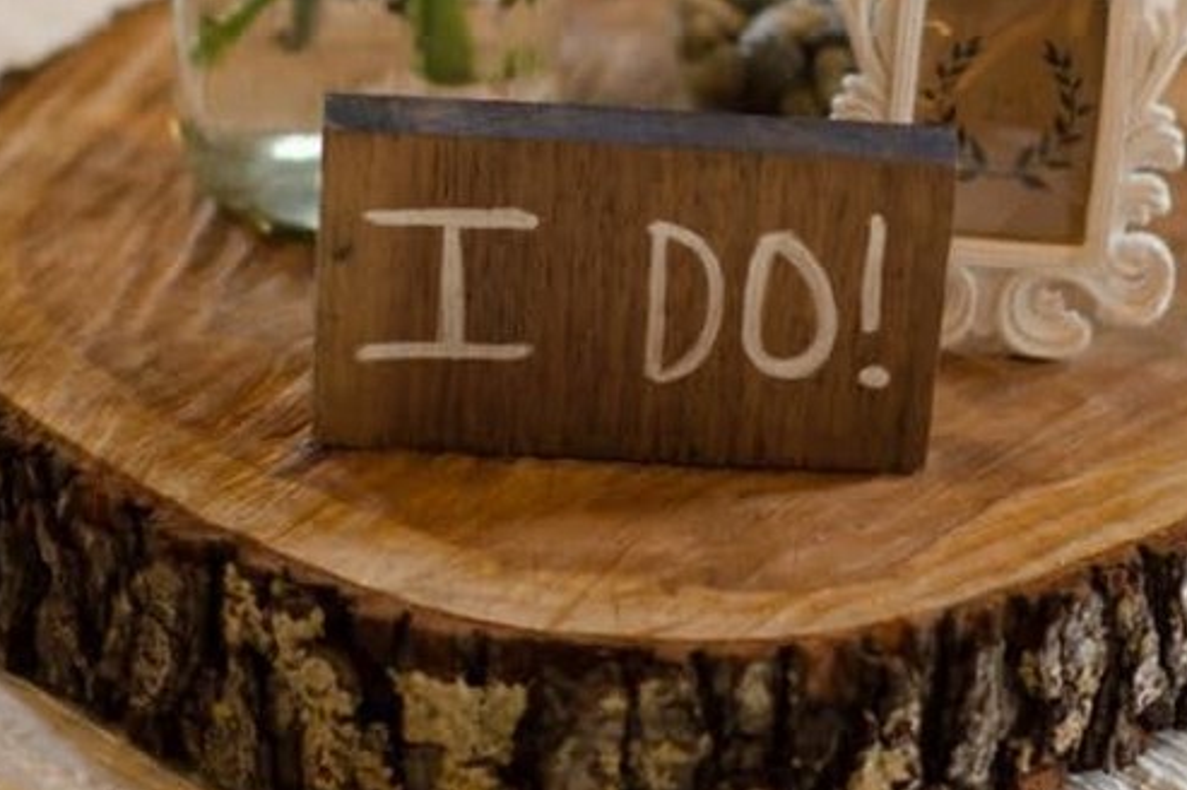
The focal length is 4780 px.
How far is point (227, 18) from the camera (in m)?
1.183
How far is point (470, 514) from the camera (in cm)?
108.6
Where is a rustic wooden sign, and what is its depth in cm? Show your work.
Pixel: (629, 285)
Opposite edges: (321, 270), (942, 295)
Size in the image = sqrt((942 - 321)**2 + (295 - 270)**2) = 622 px
Physical size ~ 14.2 cm
Depth = focal length * physical size / size in the image = 4780 * 14.2 / 622 = 109.1 cm
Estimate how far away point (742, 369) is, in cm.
110.1
